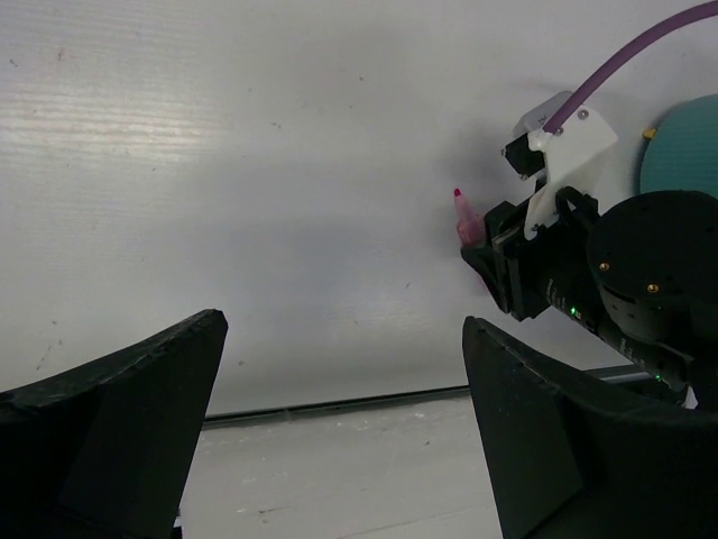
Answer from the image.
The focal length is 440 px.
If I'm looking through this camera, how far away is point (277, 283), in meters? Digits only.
0.364

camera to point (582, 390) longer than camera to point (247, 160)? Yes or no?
no

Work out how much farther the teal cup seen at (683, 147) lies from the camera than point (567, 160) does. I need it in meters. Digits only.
0.150

